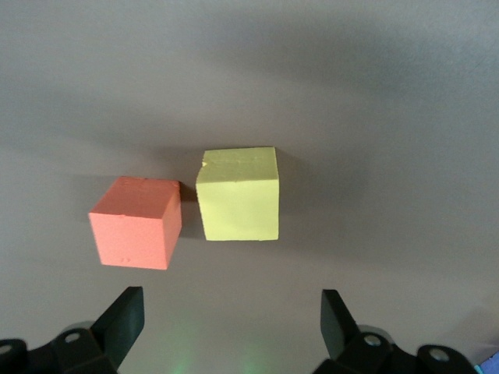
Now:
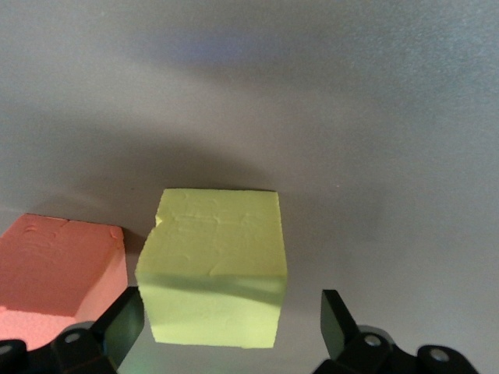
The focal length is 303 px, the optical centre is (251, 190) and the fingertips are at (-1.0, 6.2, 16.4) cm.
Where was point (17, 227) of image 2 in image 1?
[118, 182]
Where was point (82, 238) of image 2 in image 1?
[156, 186]
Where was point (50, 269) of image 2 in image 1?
[142, 200]
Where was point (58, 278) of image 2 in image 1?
[148, 203]
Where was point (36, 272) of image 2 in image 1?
[134, 201]
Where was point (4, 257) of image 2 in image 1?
[115, 195]
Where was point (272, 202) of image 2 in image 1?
[271, 151]
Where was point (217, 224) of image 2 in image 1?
[238, 163]
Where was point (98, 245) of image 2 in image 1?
[166, 189]
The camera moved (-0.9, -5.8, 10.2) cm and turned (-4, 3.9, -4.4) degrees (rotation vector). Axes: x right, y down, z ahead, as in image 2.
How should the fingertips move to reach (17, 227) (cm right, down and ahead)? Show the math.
Match in image 1: (118, 182)
Lens distortion: small
With the camera's turn undone = (118, 182) rotated by (4, -3.9, 4.4) degrees = (94, 149)
Shift in y = 149 − 227 = -78 px
Pixels from centre = 149 − 190 = -41 px
Depth = (focal length × move down − pixels from centre × move ahead) / shift = (303 × (-5.8) − (-41) × 10.2) / (-78) = (-1757.4 − (-418.2)) / (-78) = -1339.2 / (-78) = 17.2 cm
Right of the camera ≈ -13.5 cm
Down from the camera ≈ 2.1 cm
From the fingertips = (right, down, depth) − fingertips = (-13.5, 2.1, 17.2) − (-1.0, 6.2, 16.4) = (-12.5, -4.1, 0.8) cm
Between the fingers? no
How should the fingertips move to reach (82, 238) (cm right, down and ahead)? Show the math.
Match in image 1: (156, 186)
Lens distortion: small
With the camera's turn undone = (156, 186) rotated by (4, -3.9, 4.4) degrees = (134, 156)
Shift in y = 156 − 238 = -82 px
Pixels from centre = 156 − 190 = -34 px
Depth = (focal length × move down − pixels from centre × move ahead) / shift = (303 × (-5.8) − (-34) × 10.2) / (-82) = (-1757.4 − (-346.8)) / (-82) = -1410.6 / (-82) = 17.2 cm
Right of the camera = (x − centre x) × depth / focal length = (82 − 251) × 17.2 / 303 = -9.6 cm
Down from the camera = (y − centre y) × depth / focal length = (238 − 190) × 17.2 / 303 = 2.7 cm
From the fingertips = (right, down, depth) − fingertips = (-9.6, 2.7, 17.2) − (-1.0, 6.2, 16.4) = (-8.6, -3.5, 0.8) cm
Between the fingers? no
